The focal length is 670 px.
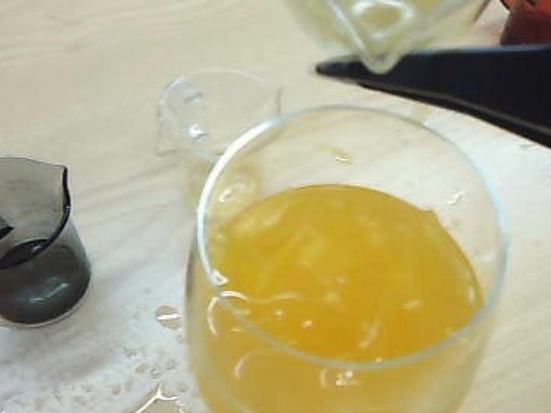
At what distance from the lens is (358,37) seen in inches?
5.53

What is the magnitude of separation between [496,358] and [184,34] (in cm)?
28.7

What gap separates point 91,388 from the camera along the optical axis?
0.324 m

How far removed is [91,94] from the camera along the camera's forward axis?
0.429m

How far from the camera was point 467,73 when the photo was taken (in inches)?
5.82

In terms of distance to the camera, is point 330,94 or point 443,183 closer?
point 443,183

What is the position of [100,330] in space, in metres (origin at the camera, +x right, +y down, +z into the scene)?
(-0.085, 0.061, 0.340)

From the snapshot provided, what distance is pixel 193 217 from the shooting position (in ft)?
1.242

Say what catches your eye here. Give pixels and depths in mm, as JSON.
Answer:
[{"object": "wet table", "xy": [25, 389], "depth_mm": 324}]

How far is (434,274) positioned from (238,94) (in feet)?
0.949

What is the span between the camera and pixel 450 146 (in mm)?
408

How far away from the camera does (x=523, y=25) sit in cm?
42.8

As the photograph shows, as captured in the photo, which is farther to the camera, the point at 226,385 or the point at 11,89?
the point at 11,89

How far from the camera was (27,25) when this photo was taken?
0.462 meters

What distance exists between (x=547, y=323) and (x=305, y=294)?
23.1 centimetres

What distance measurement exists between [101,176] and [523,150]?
25.2cm

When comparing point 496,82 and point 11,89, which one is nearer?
point 496,82

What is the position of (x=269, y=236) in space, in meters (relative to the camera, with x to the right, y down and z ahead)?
(-0.001, 0.007, 0.165)
